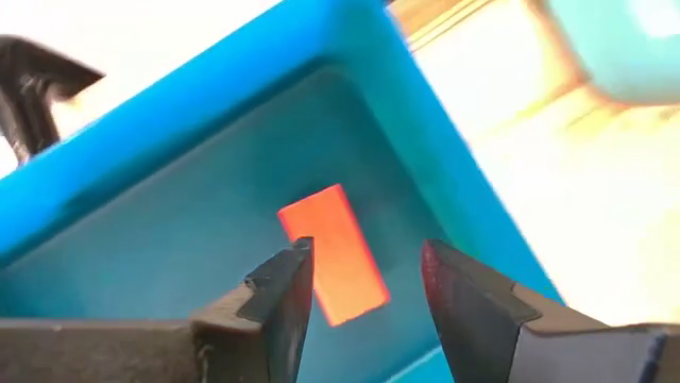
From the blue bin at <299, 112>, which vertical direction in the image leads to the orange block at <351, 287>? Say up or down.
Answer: Down.
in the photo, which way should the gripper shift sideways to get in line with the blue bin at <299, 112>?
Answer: Left.
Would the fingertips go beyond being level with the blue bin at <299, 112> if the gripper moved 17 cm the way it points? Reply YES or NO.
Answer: YES.
